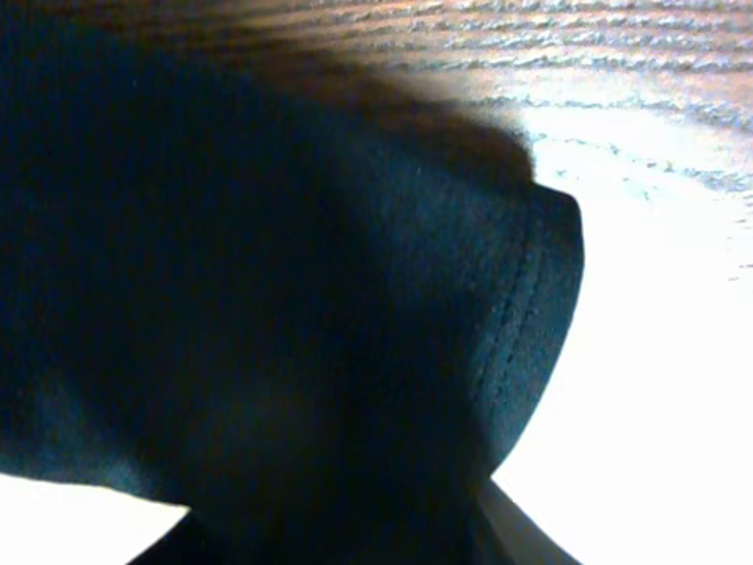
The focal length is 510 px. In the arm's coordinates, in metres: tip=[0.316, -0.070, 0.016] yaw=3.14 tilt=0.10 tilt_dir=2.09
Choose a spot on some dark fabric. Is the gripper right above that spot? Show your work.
Dark fabric: at (214, 311)
Going straight down, the gripper lands at: (355, 440)
Gap right in the picture ≈ -0.027 m
Gap up in the picture ≈ 0.023 m
Picture right, in the arm's axes = (cos(yaw), sin(yaw)) = (cos(3.14), sin(3.14)) = (-1.000, 0.002)
Picture up, in the arm's axes = (-sin(yaw), cos(yaw)) = (-0.002, -1.000)
Move = gap right * picture right + gap up * picture up = -0.027 * (-1.000, 0.002) + 0.023 * (-0.002, -1.000) = (0.027, -0.023) m
Target = tip + move = (0.316, -0.070) + (0.027, -0.023) = (0.343, -0.093) m
Distance to move = sqrt(0.027^2 + (-0.023)^2) = 0.035 m
Lined up (within 0.02 m)? 0.035 >= 0.02, so no
